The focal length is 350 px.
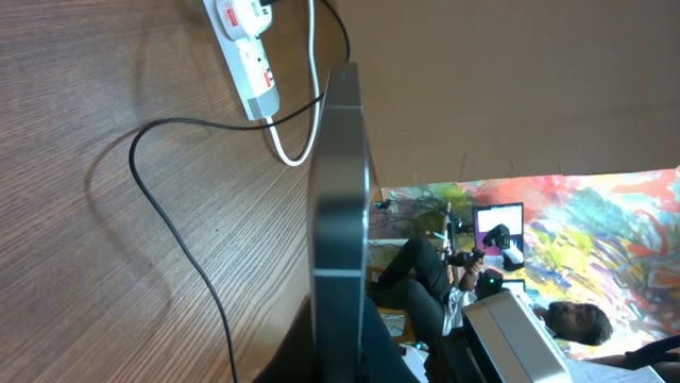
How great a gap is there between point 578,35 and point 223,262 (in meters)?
0.741

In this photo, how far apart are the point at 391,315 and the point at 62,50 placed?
1643 mm

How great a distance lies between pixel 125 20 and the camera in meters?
0.306

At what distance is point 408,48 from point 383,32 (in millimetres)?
65

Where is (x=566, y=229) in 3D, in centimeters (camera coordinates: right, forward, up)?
(154.5, 233.5, -25.4)

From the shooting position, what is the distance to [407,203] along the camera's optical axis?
250.2cm

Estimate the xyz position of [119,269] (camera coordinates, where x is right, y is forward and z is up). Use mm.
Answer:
(-190, 293, -66)

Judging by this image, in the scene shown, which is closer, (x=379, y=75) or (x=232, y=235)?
(x=232, y=235)

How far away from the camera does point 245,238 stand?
44.4cm

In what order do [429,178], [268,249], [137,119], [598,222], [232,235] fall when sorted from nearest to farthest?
[137,119] < [232,235] < [268,249] < [429,178] < [598,222]

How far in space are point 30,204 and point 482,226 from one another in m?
2.361

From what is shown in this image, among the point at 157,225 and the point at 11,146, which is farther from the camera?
the point at 157,225

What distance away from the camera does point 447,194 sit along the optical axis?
2430 mm

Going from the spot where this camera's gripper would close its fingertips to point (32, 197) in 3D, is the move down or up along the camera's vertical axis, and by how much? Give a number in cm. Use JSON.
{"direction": "up", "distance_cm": 3.0}

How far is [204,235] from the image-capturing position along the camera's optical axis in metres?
0.381

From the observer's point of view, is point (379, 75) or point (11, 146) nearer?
point (11, 146)

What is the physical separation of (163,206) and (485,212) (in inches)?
87.70

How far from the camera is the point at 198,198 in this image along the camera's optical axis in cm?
37.5

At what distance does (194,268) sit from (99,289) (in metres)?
0.099

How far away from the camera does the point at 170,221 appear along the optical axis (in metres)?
0.339

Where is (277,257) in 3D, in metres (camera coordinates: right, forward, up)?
(-0.093, 0.508, -0.097)

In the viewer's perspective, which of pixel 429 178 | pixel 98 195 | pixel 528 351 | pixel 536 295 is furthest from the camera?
pixel 536 295

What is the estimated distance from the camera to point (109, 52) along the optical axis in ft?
0.956

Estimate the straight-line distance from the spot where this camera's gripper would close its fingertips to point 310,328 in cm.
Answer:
2.4

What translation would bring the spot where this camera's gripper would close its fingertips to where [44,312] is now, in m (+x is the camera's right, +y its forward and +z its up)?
(-0.210, 0.147, -0.052)

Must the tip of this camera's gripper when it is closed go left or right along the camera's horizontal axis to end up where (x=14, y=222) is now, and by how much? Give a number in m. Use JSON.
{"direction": "left", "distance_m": 0.219}

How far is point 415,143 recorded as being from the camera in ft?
2.818
